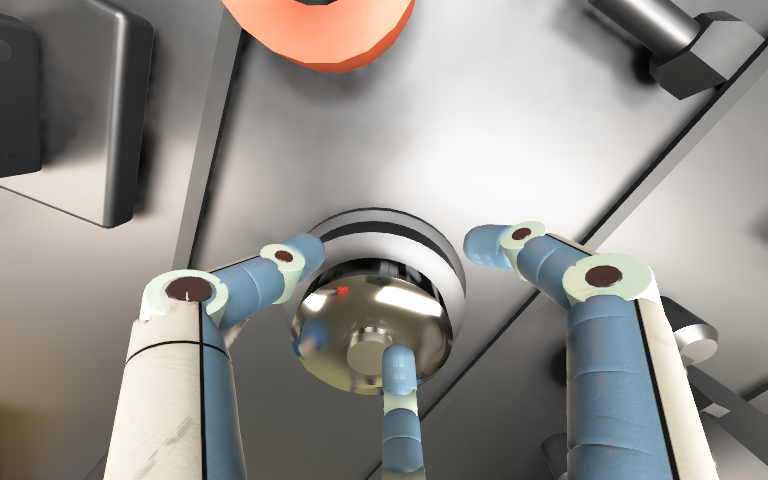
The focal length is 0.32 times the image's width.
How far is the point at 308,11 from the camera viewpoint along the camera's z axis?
0.600 feet

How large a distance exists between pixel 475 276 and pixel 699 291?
0.278 m

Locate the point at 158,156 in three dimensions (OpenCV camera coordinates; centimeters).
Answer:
(-22.8, -8.4, 27.3)

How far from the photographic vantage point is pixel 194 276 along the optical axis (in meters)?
0.073

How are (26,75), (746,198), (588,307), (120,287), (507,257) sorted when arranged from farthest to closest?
(120,287) > (746,198) > (26,75) > (507,257) > (588,307)

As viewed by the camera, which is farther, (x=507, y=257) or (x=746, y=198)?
(x=746, y=198)

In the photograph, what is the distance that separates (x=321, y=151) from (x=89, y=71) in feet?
0.607

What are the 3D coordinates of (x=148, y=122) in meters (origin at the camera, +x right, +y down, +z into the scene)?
(-0.226, -0.113, 0.260)

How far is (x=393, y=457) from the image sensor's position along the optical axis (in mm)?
115

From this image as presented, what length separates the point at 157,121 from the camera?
10.22 inches

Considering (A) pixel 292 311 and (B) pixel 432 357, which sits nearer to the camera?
(B) pixel 432 357

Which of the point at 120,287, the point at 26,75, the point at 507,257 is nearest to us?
the point at 507,257

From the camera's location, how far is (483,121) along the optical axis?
0.839 feet

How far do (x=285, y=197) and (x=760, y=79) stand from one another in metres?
0.450

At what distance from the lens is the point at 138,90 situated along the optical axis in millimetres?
235

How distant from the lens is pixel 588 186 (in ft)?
0.920

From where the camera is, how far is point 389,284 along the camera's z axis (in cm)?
23.0

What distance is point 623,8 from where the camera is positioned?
0.626ft

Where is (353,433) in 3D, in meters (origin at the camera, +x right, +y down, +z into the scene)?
(-0.052, 0.333, 0.466)

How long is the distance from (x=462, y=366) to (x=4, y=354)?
669mm

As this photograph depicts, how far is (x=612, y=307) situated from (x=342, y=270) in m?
0.206

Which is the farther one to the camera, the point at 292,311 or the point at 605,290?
the point at 292,311

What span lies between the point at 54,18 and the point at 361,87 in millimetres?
229
